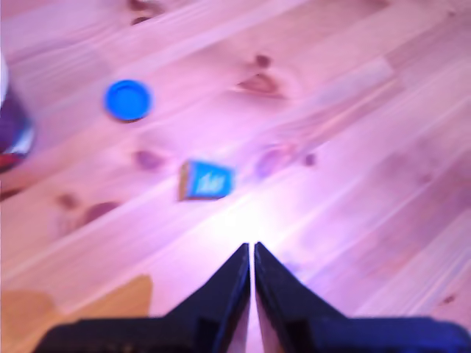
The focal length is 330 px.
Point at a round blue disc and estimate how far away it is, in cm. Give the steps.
Location: (127, 99)
Edge pixels: (104, 100), (151, 100)
Size in pixels = 151 − 104 = 47 px
True size ≈ 3.8 cm
Depth = focal length × true size ÷ size in pixels = 330 × 3.8 ÷ 47 = 26.7 cm
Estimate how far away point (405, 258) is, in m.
0.319
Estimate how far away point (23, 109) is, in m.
0.248
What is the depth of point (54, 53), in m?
0.282
